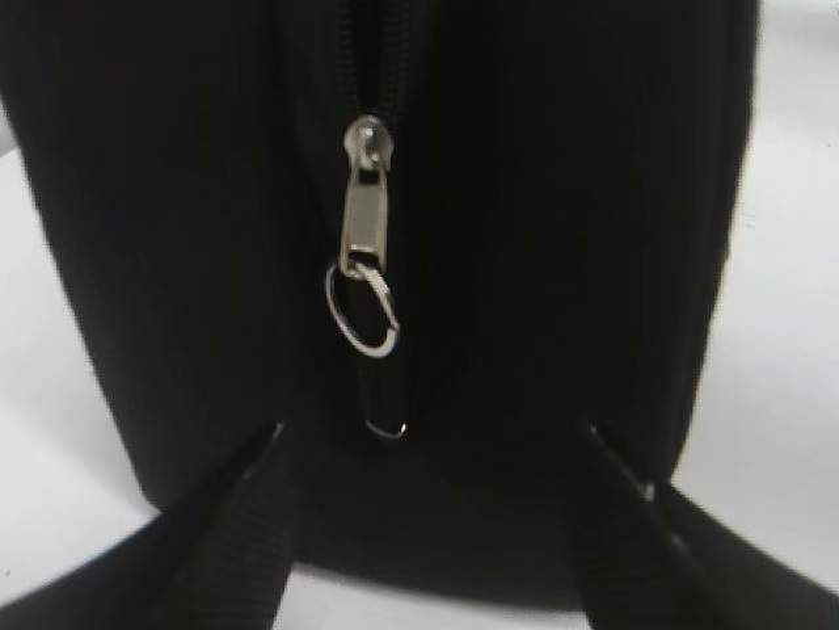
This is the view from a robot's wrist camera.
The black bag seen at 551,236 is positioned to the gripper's right.
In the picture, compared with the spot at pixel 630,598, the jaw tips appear higher.
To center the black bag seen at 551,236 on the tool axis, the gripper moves 0.9 in right and 1.5 in up.
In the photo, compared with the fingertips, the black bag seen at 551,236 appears higher.
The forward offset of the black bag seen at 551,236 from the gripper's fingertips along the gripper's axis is 0.9 in.
